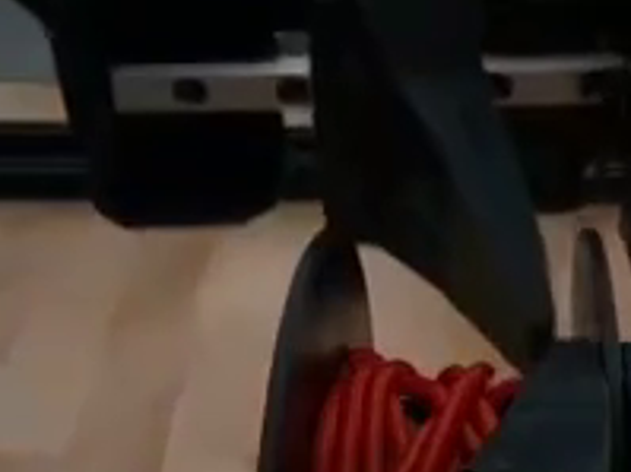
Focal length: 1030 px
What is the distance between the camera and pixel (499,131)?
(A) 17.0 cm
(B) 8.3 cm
(A)
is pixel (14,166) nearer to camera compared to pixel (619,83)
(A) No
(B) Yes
(A)
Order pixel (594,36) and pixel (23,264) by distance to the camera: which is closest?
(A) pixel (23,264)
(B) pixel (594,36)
(B)
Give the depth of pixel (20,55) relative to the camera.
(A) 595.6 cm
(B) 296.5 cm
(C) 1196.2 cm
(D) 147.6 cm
(B)
